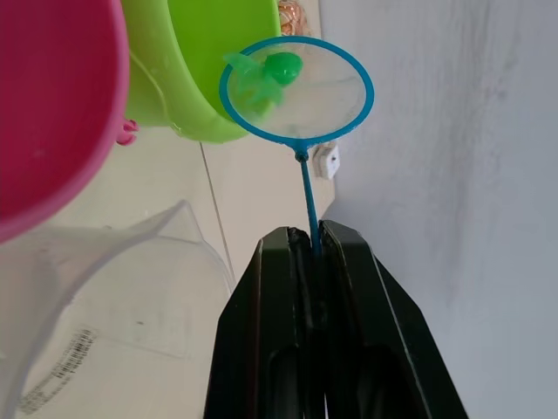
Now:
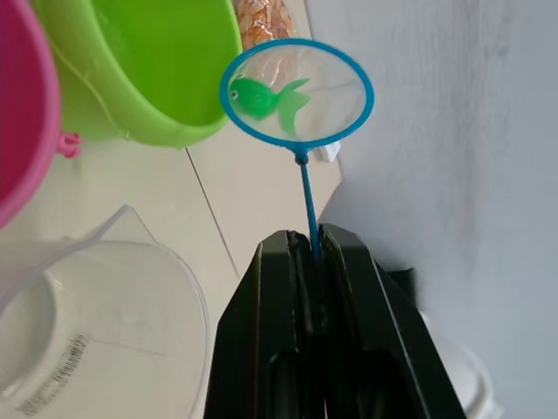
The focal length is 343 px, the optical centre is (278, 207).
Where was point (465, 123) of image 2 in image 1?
[460, 151]
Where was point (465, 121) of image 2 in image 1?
[460, 150]
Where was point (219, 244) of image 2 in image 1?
[224, 249]
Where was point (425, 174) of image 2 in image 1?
[418, 197]
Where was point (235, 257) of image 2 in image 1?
[238, 263]
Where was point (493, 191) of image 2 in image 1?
[481, 219]
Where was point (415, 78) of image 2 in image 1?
[418, 105]
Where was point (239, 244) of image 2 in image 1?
[242, 251]
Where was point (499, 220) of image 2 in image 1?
[484, 247]
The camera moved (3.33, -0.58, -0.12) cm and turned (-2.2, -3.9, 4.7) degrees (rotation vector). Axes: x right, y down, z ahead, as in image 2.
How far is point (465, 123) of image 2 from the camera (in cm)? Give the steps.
In image 1: (460, 151)
Lens distortion: small
With the camera's turn undone = (460, 151) rotated by (2.2, 3.9, -4.7) degrees = (487, 118)
Shift in x = 487 - 465 = 22 px
Pixels from centre = 487 - 278 = 209 px
Depth = (focal length · move right - pixels from centre · move ahead) / shift = (343 · 3.33 - 209 · (-0.12)) / 22 = (1142.19 - (-25.08)) / 22 = 1167.27 / 22 = 53.1 cm
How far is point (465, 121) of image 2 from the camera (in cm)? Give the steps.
In image 1: (460, 150)
Lens distortion: small
With the camera's turn undone = (460, 150) rotated by (2.2, 3.9, -4.7) degrees = (487, 117)
Shift in x = 487 - 465 = 22 px
Pixels from centre = 487 - 278 = 209 px
Depth = (focal length · move right - pixels from centre · move ahead) / shift = (343 · 3.33 - 209 · (-0.12)) / 22 = (1142.19 - (-25.08)) / 22 = 1167.27 / 22 = 53.1 cm
